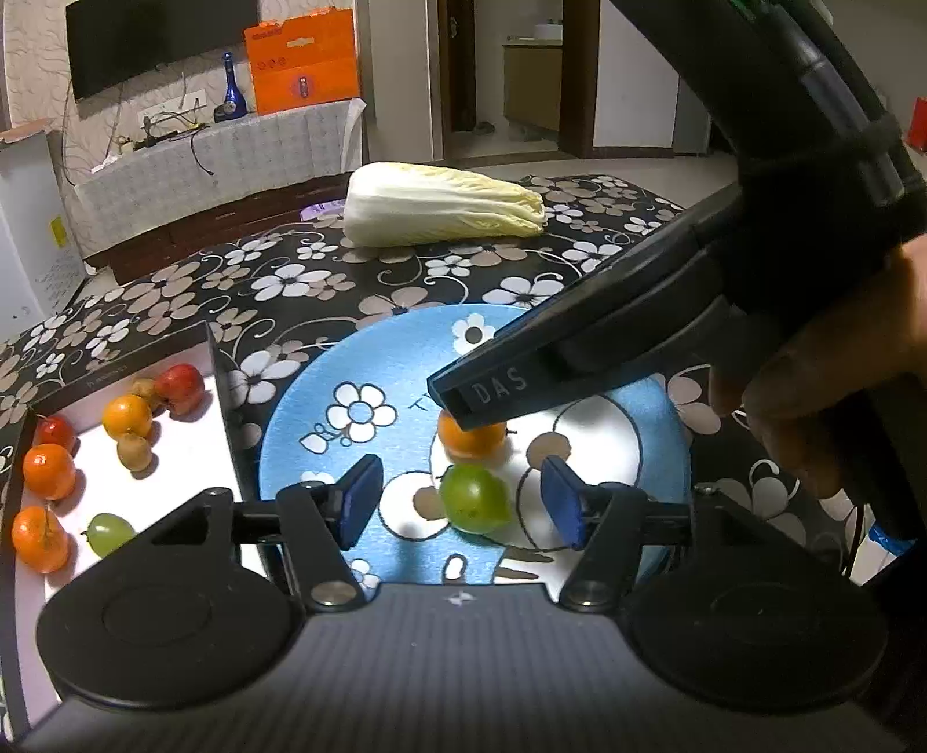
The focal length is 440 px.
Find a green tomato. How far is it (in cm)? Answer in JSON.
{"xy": [474, 497], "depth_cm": 17.5}
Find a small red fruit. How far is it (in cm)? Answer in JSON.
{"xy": [181, 385], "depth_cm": 23.6}
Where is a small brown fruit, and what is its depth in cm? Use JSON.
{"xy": [133, 450], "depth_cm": 20.1}
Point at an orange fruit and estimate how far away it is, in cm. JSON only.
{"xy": [127, 414], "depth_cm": 21.2}
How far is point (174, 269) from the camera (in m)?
0.432
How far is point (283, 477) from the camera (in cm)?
18.8
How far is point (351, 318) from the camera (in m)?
0.333
